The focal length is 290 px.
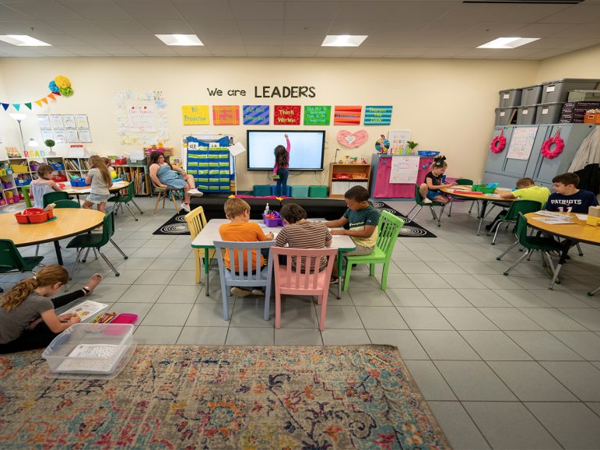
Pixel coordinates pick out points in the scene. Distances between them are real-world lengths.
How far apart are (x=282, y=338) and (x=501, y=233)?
4.87 m

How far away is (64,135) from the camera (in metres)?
6.78

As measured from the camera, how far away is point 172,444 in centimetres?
159

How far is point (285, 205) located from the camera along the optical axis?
272 cm

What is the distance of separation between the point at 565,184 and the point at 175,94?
7.53 m

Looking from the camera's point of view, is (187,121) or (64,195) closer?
(64,195)

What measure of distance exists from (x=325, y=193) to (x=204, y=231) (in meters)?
5.11

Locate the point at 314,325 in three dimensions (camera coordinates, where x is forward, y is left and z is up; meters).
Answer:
(2.69, -0.11, -0.93)

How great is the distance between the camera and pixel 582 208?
416 centimetres

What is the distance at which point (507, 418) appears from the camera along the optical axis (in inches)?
77.3

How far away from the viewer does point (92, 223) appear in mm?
2921

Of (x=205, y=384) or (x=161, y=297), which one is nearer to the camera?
(x=205, y=384)

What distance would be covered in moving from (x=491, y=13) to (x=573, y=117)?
2880mm

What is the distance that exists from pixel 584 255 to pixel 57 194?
309 inches

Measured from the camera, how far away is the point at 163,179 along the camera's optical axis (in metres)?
5.79

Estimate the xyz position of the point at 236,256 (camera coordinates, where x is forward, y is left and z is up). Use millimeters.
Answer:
(2574, 604, -289)

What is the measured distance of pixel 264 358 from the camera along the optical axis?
2.25 metres

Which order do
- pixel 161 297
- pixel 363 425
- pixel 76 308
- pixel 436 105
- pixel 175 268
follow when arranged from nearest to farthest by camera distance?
pixel 363 425
pixel 76 308
pixel 161 297
pixel 175 268
pixel 436 105

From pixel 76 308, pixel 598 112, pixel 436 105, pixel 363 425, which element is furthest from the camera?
pixel 436 105

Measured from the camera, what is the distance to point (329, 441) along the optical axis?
5.63 feet

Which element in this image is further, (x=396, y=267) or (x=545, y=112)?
(x=545, y=112)

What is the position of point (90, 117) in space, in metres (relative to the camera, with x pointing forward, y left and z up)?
(6.73, 5.36, 2.72)

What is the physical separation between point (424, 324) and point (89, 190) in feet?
17.7
